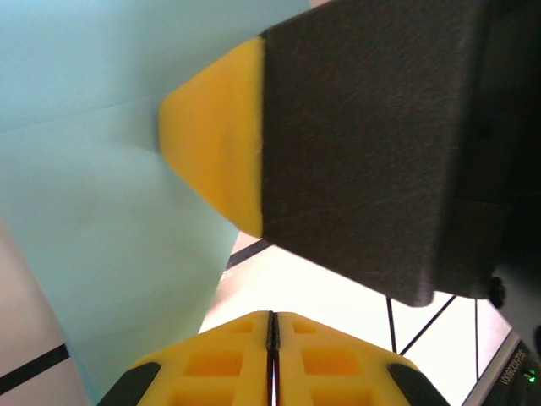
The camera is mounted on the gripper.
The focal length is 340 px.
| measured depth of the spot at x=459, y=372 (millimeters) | 238 |
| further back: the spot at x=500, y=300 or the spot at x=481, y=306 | spot at x=481, y=306 |
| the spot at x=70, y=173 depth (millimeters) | 76 |
